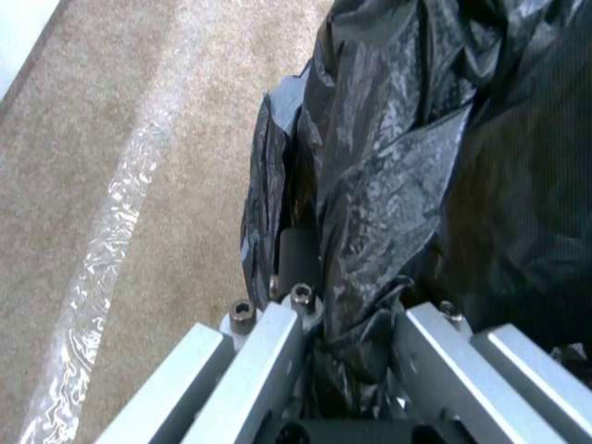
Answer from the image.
Compute the depth of the spot at pixel column 169, row 393 in camera coordinates.

About 0.067 m

The spot at pixel column 158, row 156 — depth?

About 0.413 m

How far is the spot at pixel column 58, row 357 from me, looking through this camera?

About 0.319 m

How distant is the spot at pixel column 158, row 156 from the spot at pixel column 100, row 345?

About 0.191 m

Depth reading at the spot at pixel column 266, row 232?

About 0.133 m

Give me the depth of the spot at pixel column 245, row 42.

About 0.510 m

Report the depth value at the spot at pixel column 161, row 264.

About 0.373 m

